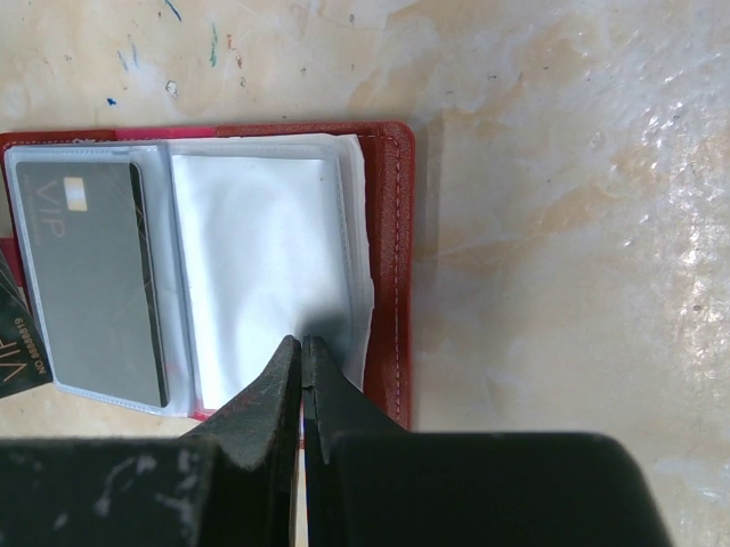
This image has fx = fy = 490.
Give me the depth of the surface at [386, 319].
14.2 cm

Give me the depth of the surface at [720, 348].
12.0 cm

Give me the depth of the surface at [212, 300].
15.3 cm

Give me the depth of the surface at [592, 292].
12.5 cm

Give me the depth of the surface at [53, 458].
3.1 cm

